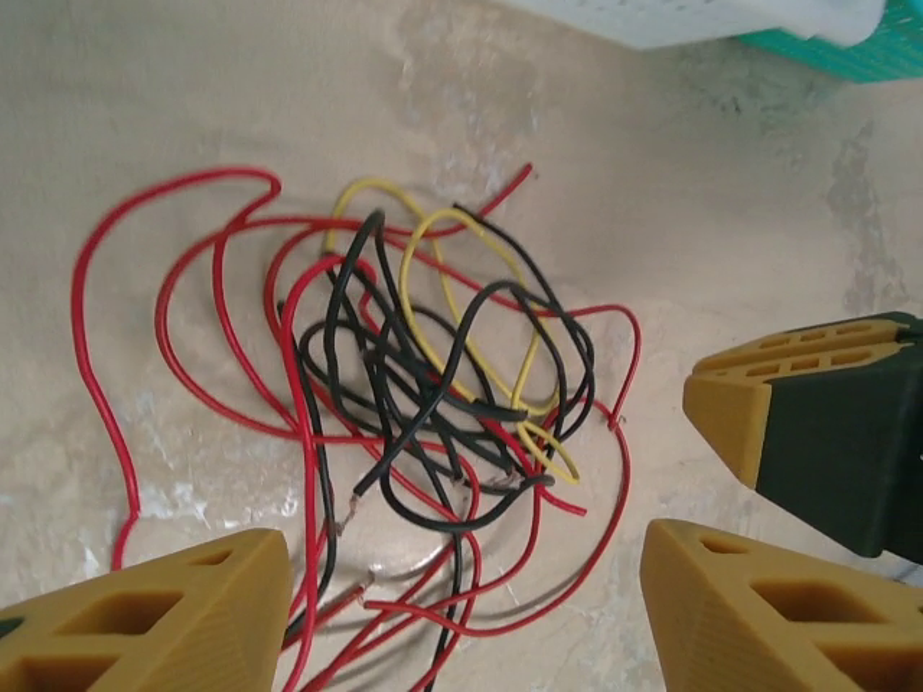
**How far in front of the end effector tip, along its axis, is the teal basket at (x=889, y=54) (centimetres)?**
33.5 cm in the pointing direction.

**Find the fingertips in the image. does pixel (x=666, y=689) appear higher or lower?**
Pixel (x=666, y=689) is lower in the image.

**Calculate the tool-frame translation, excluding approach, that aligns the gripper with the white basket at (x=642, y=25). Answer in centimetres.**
Move 8.5 cm right and 9.1 cm up.

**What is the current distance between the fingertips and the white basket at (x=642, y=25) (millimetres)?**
Around 263 mm to the white basket at (x=642, y=25).

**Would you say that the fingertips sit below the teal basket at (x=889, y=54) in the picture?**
Yes.

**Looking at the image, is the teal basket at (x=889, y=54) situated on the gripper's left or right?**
The answer is right.

